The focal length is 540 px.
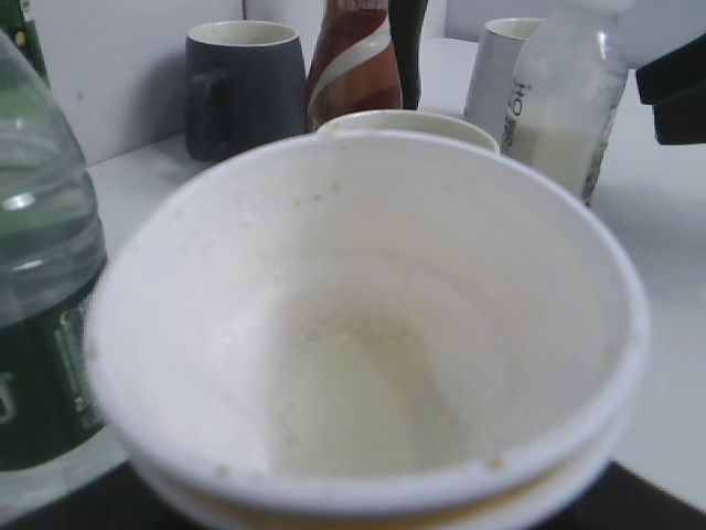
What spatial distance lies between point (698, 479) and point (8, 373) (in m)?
0.22

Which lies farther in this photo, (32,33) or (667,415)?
(32,33)

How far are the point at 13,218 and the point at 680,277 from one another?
0.30 metres

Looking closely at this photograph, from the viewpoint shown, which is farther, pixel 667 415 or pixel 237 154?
pixel 237 154

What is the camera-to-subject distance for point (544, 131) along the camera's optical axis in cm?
28.6

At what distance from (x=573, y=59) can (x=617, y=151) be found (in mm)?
194

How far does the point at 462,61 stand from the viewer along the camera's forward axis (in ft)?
2.17

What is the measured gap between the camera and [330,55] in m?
0.29

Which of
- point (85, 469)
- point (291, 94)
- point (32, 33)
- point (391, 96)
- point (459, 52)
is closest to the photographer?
point (85, 469)

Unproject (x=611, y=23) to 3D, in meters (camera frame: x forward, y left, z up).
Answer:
(0.259, -0.122, 0.105)

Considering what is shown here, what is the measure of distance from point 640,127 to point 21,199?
48.9 centimetres

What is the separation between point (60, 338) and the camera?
145 millimetres

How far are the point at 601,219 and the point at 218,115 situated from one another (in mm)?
254

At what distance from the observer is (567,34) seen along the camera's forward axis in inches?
10.53

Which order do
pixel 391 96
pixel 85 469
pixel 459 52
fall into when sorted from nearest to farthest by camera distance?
1. pixel 85 469
2. pixel 391 96
3. pixel 459 52

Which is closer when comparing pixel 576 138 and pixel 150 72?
pixel 576 138

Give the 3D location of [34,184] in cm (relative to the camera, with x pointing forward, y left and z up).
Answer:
(13.4, 7.8, 1.5)

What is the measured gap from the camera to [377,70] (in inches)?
11.53

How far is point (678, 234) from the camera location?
32.7 cm

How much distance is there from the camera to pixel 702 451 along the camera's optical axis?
19.8cm

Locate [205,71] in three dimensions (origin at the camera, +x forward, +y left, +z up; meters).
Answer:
(0.356, 0.096, 0.114)

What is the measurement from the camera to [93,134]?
0.38 metres

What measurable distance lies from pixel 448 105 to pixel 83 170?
424 mm
